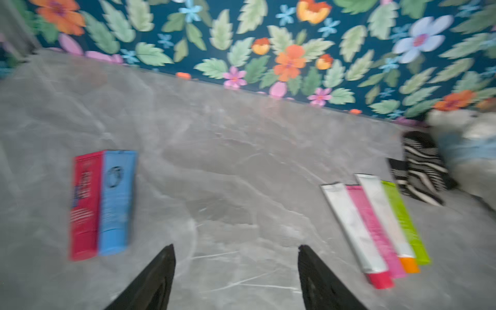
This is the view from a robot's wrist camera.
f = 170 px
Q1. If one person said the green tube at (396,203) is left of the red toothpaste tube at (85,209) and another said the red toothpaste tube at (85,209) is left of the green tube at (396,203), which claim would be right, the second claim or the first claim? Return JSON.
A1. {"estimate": "the second claim"}

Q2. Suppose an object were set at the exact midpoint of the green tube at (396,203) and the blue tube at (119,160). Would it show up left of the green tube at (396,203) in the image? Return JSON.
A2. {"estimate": "yes"}

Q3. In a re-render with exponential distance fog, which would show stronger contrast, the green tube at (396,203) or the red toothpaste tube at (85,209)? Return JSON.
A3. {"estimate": "the red toothpaste tube"}

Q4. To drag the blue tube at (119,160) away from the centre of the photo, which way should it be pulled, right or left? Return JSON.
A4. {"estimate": "left"}

